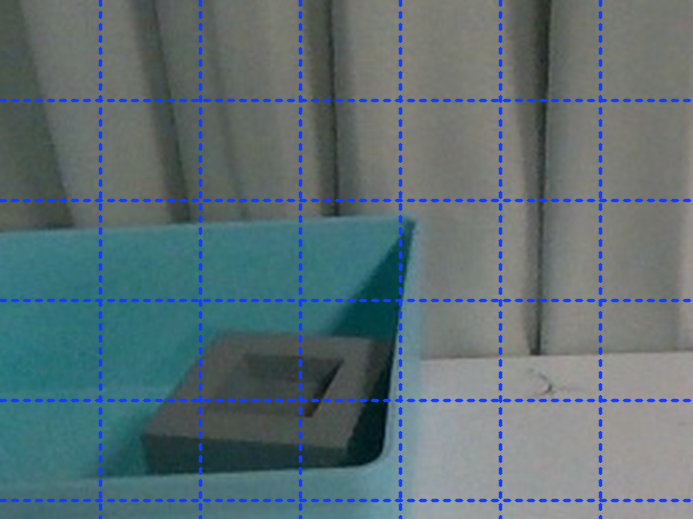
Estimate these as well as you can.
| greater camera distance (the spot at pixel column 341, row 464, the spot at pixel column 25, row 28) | spot at pixel column 25, row 28 |
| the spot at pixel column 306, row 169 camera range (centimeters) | 59.9 |
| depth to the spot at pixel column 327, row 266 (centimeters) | 60.2 |
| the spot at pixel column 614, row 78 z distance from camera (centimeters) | 54.0 |
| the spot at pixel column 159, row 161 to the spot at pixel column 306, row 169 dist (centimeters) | 8.2 |
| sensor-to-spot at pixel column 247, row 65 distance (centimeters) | 56.7 |
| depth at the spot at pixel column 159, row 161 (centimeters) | 61.5 |
